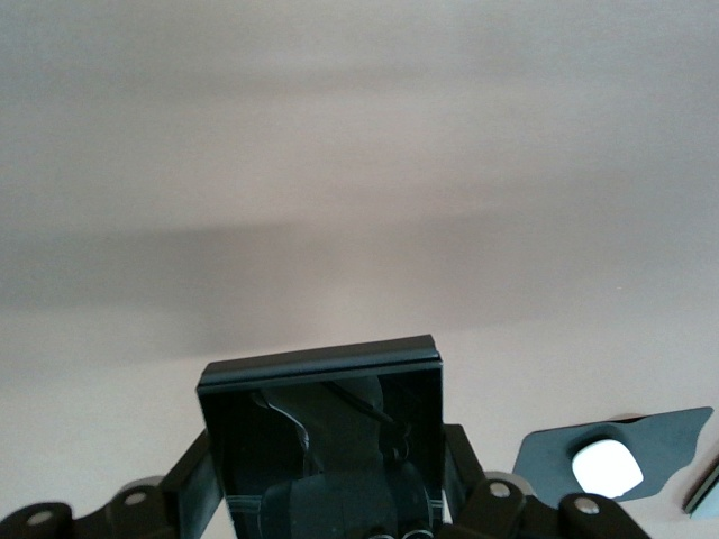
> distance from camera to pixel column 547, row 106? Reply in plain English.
231 mm, roughly.
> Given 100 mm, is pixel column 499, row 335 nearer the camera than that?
no
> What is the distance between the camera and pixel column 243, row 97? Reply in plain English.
The camera is 204 mm from pixel column 243, row 97.
